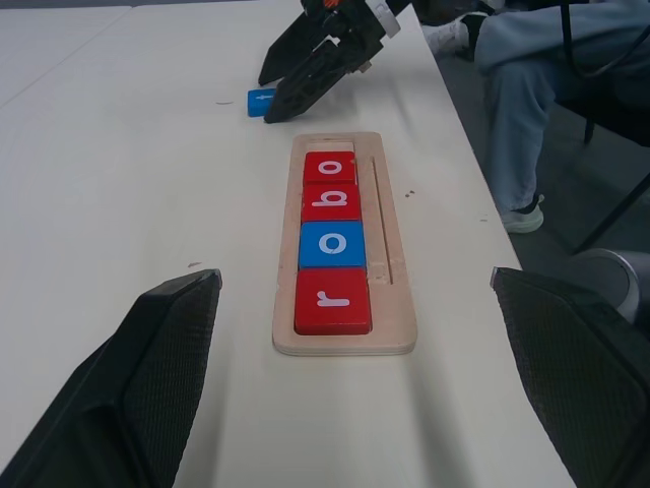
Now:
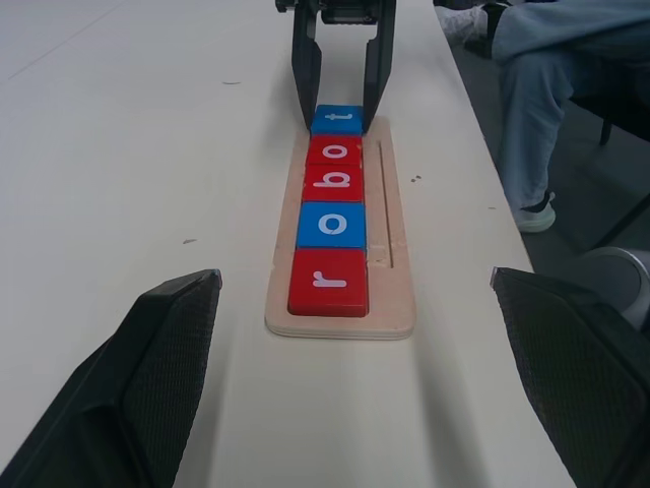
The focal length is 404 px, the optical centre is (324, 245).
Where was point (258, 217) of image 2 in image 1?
[259, 238]
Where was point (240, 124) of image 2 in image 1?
[235, 146]
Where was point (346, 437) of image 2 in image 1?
[357, 452]
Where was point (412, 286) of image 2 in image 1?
[412, 300]
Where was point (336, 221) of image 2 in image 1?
[336, 240]
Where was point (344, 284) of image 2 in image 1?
[347, 302]
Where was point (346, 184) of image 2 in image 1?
[344, 202]
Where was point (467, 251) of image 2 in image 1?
[463, 264]
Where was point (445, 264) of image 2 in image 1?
[442, 278]
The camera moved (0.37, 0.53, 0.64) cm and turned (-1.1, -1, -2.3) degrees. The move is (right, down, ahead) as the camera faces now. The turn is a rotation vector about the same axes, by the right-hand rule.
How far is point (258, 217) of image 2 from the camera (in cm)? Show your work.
In image 1: (259, 238)
Lens distortion: small
With the camera's turn undone = (259, 238) rotated by (1.1, 1, 2.3) degrees = (267, 228)
Shift in y = 228 - 217 = 11 px
Pixels from centre = 228 - 245 = -17 px
Depth = (focal length × move down - pixels from centre × move ahead) / shift = (404 × 0.53 - (-17) × 0.64) / 11 = (214.12 - (-10.88)) / 11 = 225 / 11 = 20.5 cm
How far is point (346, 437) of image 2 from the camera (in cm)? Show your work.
In image 1: (357, 452)
Lens distortion: small
With the camera's turn undone = (357, 452) rotated by (1.1, 1, 2.3) degrees = (356, 444)
Shift in x = 356 - 346 = 10 px
Pixels from centre = 356 - 324 = 32 px
Depth = (focal length × move right - pixels from centre × move ahead) / shift = (404 × 0.37 - 32 × 0.64) / 10 = (149.48 - 20.48) / 10 = 129 / 10 = 12.9 cm
